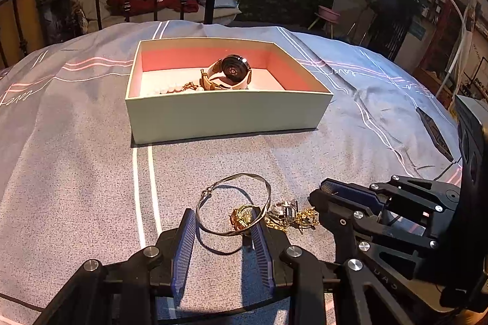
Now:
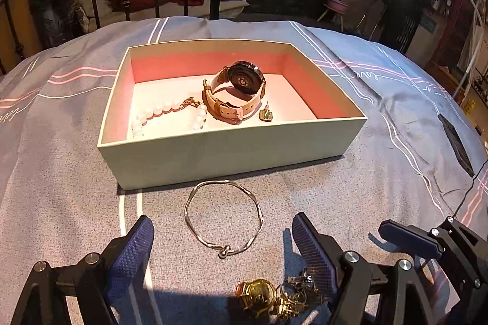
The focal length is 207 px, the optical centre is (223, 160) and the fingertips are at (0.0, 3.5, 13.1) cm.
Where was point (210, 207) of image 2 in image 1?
[207, 154]
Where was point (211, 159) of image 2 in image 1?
[208, 117]
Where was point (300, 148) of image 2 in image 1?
[276, 116]
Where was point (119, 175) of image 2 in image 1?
[135, 128]
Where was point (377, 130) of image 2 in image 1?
[350, 113]
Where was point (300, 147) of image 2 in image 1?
[276, 114]
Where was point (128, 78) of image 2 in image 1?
[140, 65]
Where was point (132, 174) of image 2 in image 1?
[146, 127]
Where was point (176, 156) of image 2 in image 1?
[181, 114]
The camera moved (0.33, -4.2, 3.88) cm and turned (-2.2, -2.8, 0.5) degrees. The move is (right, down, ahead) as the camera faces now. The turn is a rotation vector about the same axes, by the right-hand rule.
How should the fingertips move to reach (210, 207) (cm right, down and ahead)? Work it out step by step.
In image 1: (207, 154)
Lens distortion: small
Corrected for the turn = (207, 154) rotated by (2.2, 2.8, -0.5) degrees = (217, 146)
Parallax in y = 146 - 207 = -61 px
Pixels from centre = 146 - 160 = -14 px
Depth = (focal length * move down - pixels from centre * move ahead) / parallax = (207 * (-4.2) - (-14) * 3.88) / (-61) = (-869.4 - (-54.32)) / (-61) = -815.08 / (-61) = 13.4 cm
Right of the camera = (x - centre x) * depth / focal length = (210 - 223) * 13.4 / 207 = -0.8 cm
Down from the camera = (y - centre y) * depth / focal length = (207 - 160) * 13.4 / 207 = 3.0 cm
Offset = (right, down, depth) - fingertips = (-0.8, 3.0, 13.4) - (0.0, 3.5, 13.1) = (-0.8, -0.5, 0.3) cm
If I closed now, would that point be between the fingertips? yes
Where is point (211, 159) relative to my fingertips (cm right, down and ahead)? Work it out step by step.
In image 1: (208, 117)
Lens distortion: small
Corrected for the turn = (208, 117) rotated by (2.2, 2.8, -0.5) degrees = (218, 109)
Parallax in y = 109 - 159 = -50 px
Pixels from centre = 109 - 160 = -51 px
Depth = (focal length * move down - pixels from centre * move ahead) / parallax = (207 * (-4.2) - (-51) * 3.88) / (-50) = (-869.4 - (-197.88)) / (-50) = -671.52 / (-50) = 13.4 cm
Right of the camera = (x - centre x) * depth / focal length = (211 - 223) * 13.4 / 207 = -0.8 cm
Down from the camera = (y - centre y) * depth / focal length = (159 - 160) * 13.4 / 207 = -0.1 cm
Offset = (right, down, depth) - fingertips = (-0.8, -0.1, 13.4) - (0.0, 3.5, 13.1) = (-0.8, -3.6, 0.3) cm
If I closed now, would that point be between the fingertips? no
